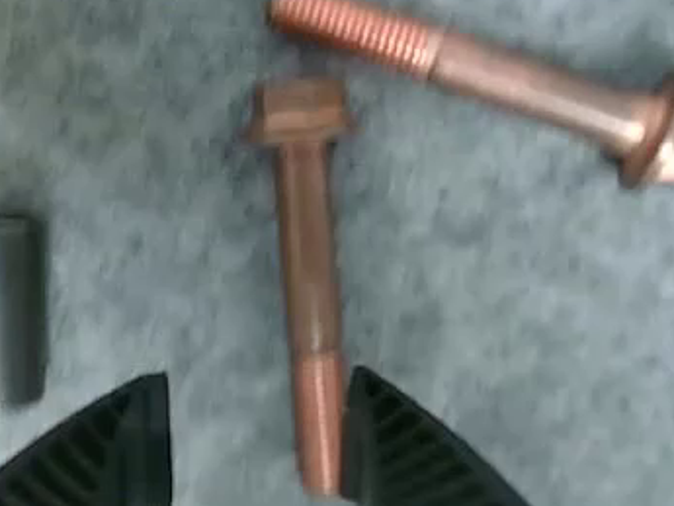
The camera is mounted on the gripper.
- How far from the point at 84,260 is the point at 340,335?
1. 20 cm
2. 5 cm
3. 10 cm
- 2
- How far is the point at 436,448 located from the point at 563,434?
1. 7 cm
2. 15 cm
3. 3 cm
- 1
- Please estimate how far the point at 49,475 lies from the point at 387,223.
1. 35 cm
2. 17 cm
3. 8 cm
4. 4 cm
- 3
- Guess how far the point at 14,397 is from the lens.
1. 33 cm
2. 7 cm
3. 15 cm
4. 71 cm
- 3
- Quick one: the point at 49,475 or the point at 84,260, which is farther out from the camera?
1. the point at 49,475
2. the point at 84,260
- 2
- Give the depth of the point at 387,223 relative to the camera.
1. 16 cm
2. 28 cm
- 1
- Which is nearer to us in this shot, the point at 563,434 or the point at 436,448?
1. the point at 436,448
2. the point at 563,434
- 1
- Is the point at 340,335 in excess of 30 cm from the lens?
1. No
2. Yes
- 1
